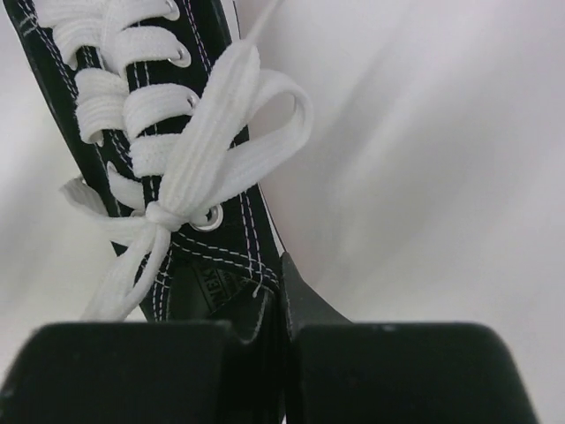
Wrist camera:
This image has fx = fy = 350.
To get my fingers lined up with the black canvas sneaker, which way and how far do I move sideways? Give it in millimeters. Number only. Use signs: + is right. -40
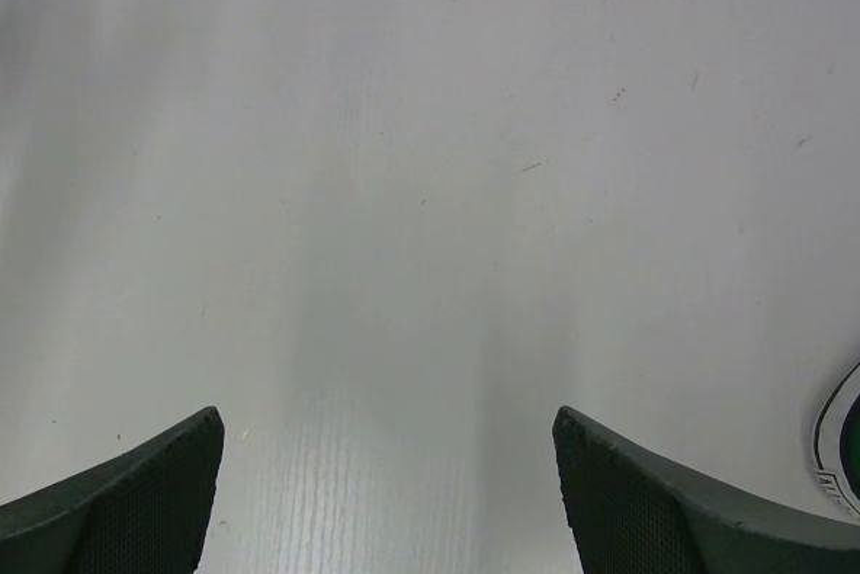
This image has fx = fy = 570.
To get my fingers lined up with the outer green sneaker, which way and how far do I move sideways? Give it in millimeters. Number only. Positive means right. +188
